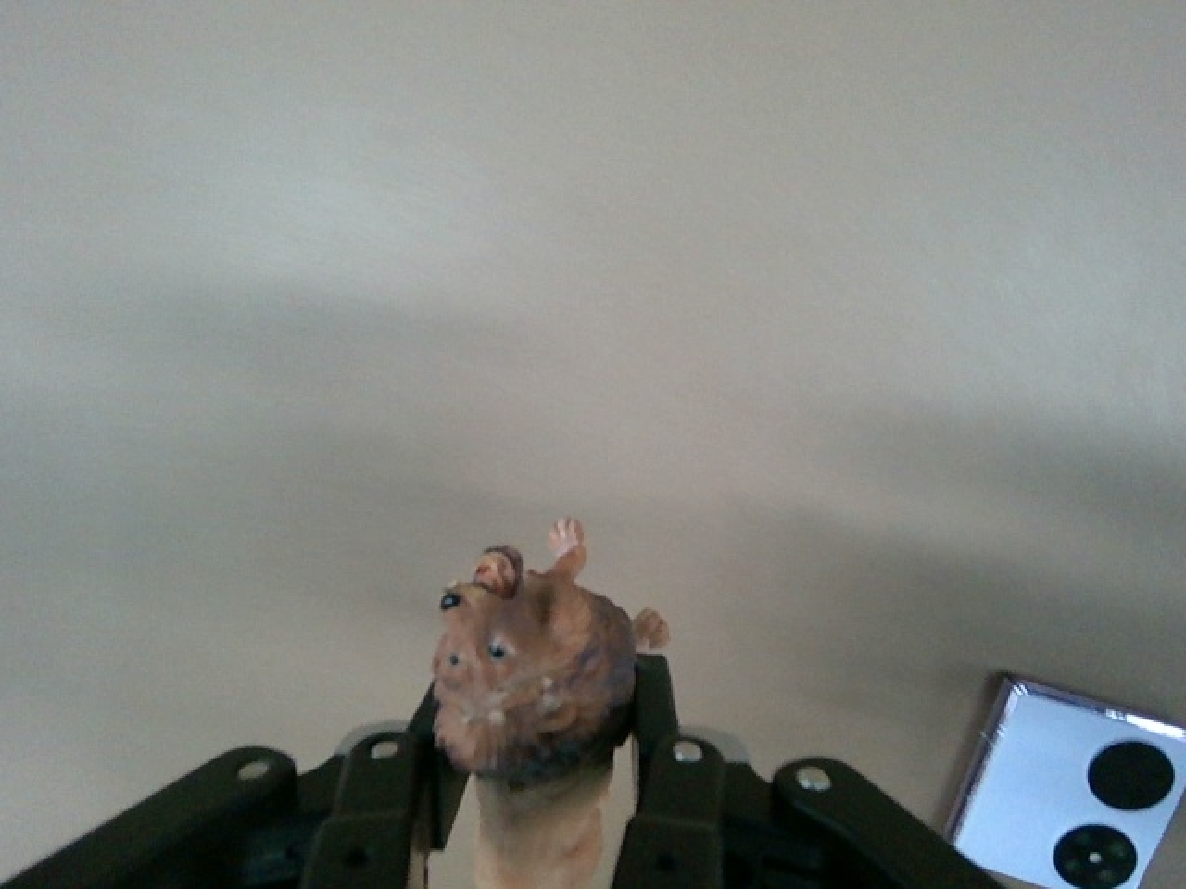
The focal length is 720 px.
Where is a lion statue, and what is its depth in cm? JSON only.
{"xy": [538, 676], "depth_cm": 10.9}
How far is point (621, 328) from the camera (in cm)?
30.3
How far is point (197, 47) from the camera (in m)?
0.309
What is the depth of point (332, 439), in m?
0.332
